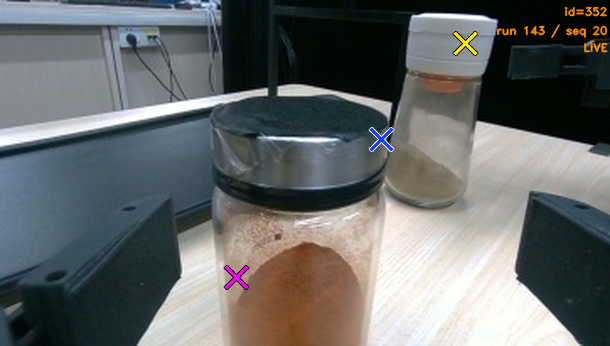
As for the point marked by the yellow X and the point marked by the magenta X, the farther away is the point marked by the yellow X.
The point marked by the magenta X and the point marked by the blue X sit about 5.3 cm from each other.
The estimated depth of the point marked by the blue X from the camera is 9.0 cm.
